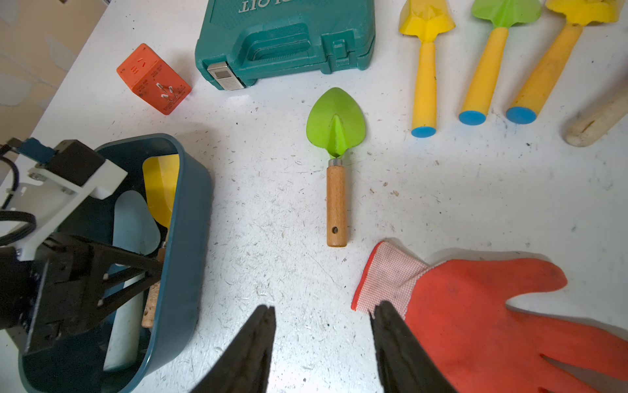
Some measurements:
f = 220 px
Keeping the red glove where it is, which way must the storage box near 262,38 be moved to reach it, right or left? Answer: right
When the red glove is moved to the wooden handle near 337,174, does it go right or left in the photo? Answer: left
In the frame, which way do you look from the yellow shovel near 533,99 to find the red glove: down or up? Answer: down
